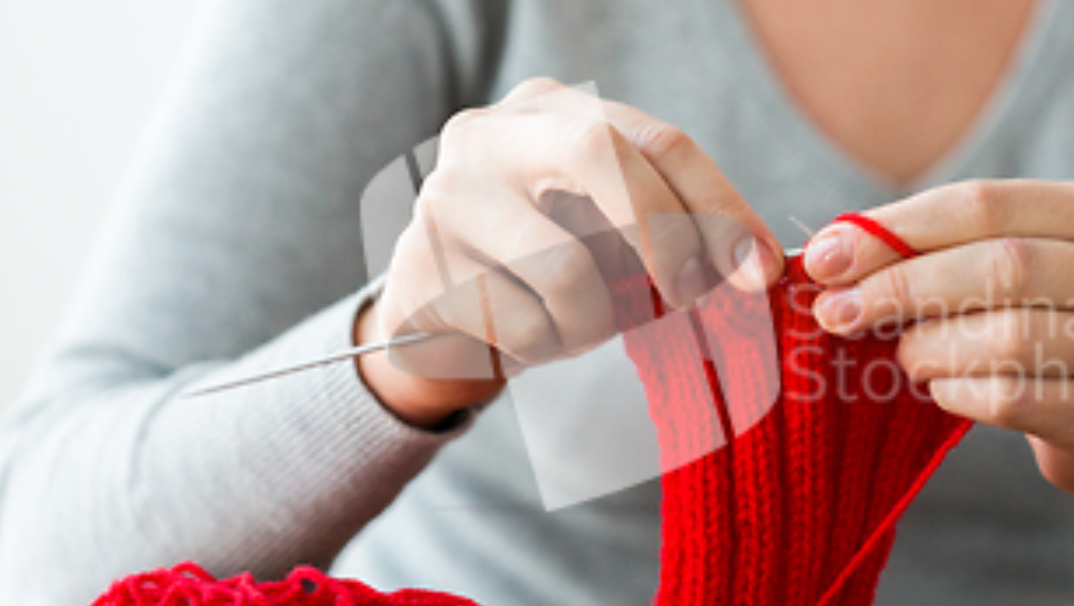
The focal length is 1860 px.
Determine whether the surface at (1065, 572) or the surface at (89, 506) is closer to the camera.
The surface at (89, 506)
what is distance between the metal knitting needle at (337, 359) and the surface at (1065, 572)
[centimeters]
31.4 centimetres
What's the range from the camera to the metal knitting needle at (337, 359)? [centimeters]
51.1 centimetres
Estimate the distance from the camera to the surface at (516, 239). [centimeters]
46.0 centimetres
